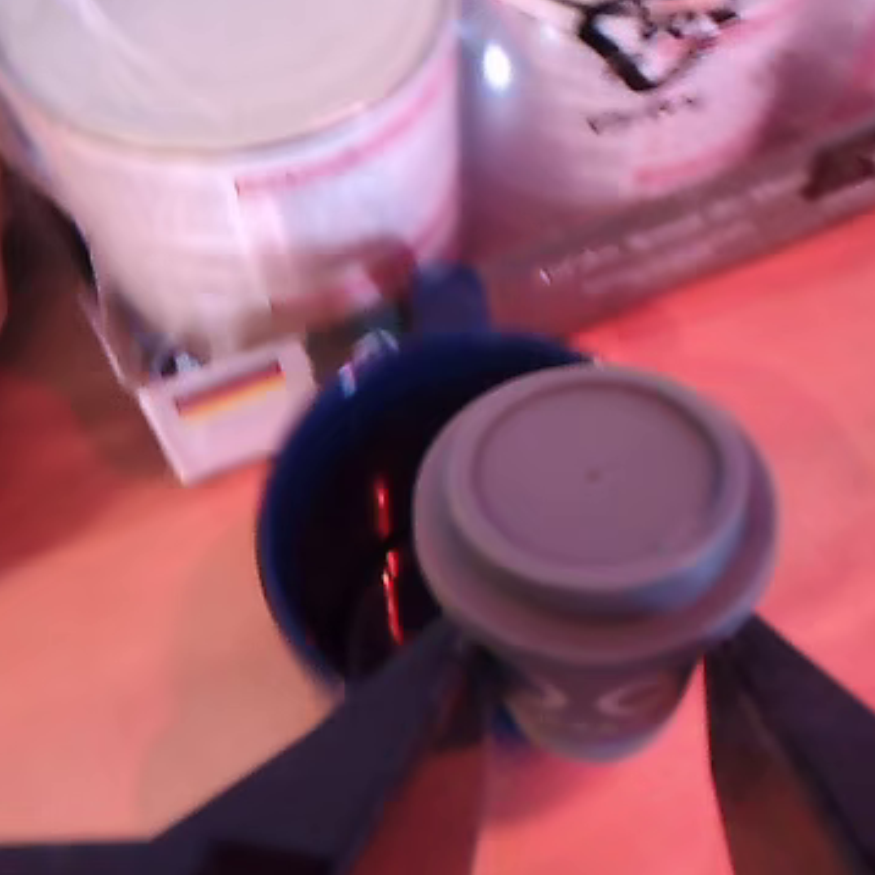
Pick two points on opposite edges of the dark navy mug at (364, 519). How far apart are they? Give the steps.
True size ~ 7.0 cm
Edges: (291, 645), (474, 333)
Apparent size = sqrt((474 - 291)**2 + (645 - 333)**2) = 362 px
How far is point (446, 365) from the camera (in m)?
0.228
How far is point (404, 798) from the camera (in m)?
0.092
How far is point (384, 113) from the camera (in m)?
0.226
